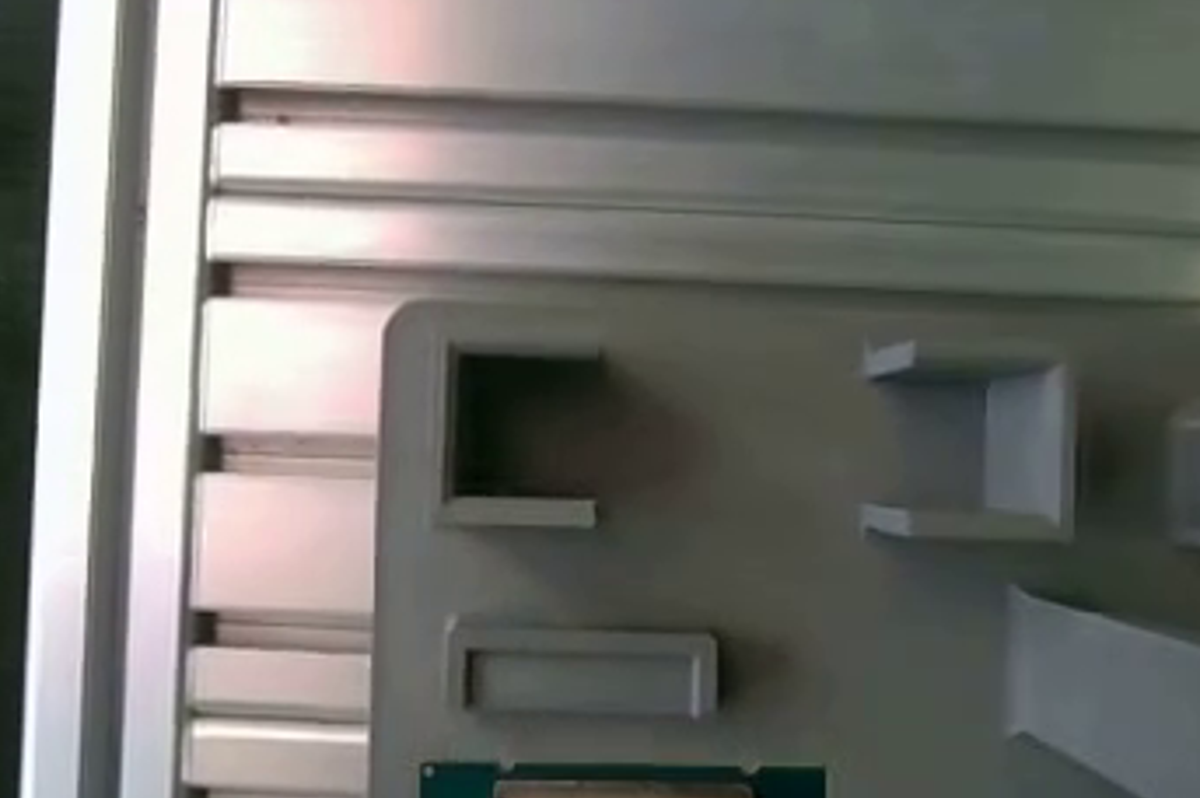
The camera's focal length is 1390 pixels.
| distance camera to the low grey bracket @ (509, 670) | 299 mm |
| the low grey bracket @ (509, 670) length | 57 mm |
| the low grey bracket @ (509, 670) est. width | 19 mm |
